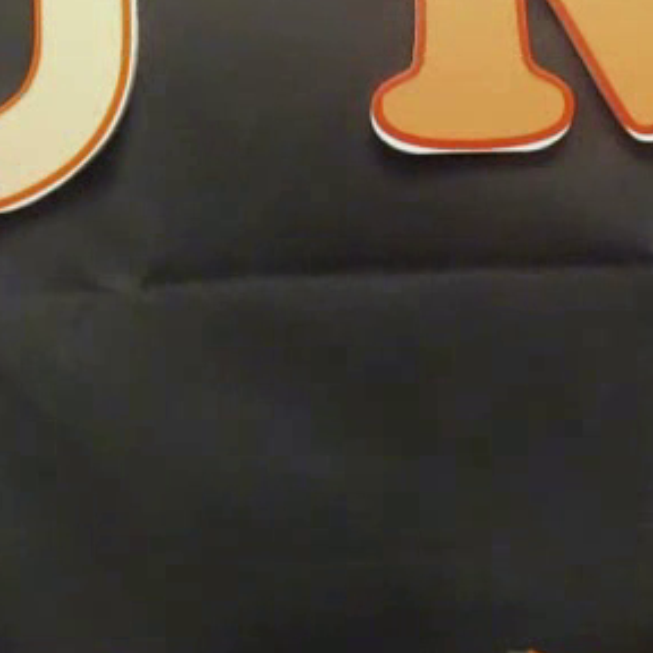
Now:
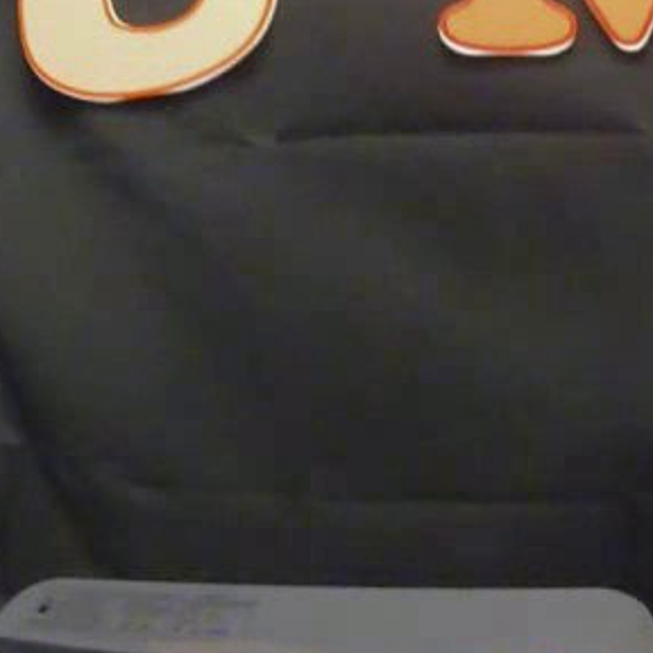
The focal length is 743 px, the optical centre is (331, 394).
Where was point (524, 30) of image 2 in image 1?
[496, 113]
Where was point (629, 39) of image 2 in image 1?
[647, 124]
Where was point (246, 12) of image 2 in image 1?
[94, 90]
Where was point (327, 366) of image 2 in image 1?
[228, 573]
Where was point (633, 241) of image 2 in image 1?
[638, 411]
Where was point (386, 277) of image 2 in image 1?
[299, 467]
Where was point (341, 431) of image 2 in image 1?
[251, 645]
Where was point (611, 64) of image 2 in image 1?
[619, 162]
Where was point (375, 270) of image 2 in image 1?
[283, 459]
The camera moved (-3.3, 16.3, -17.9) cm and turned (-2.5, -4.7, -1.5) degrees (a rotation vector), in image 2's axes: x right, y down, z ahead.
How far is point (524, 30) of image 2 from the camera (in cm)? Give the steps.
Same point in image 1: (496, 113)
Lens distortion: too large to triangulate
Depth by eye ≈ 57.9 cm
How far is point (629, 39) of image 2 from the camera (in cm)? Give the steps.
Same point in image 1: (647, 124)
Lens distortion: too large to triangulate
Depth by eye ≈ 56.5 cm
